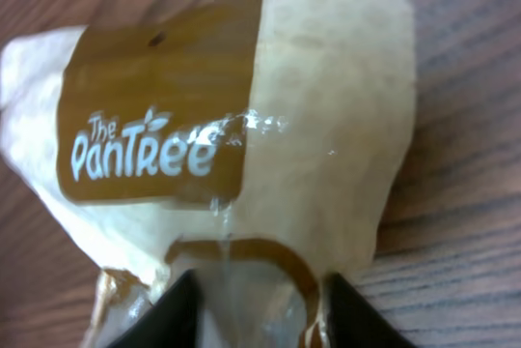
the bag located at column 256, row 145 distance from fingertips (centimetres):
5
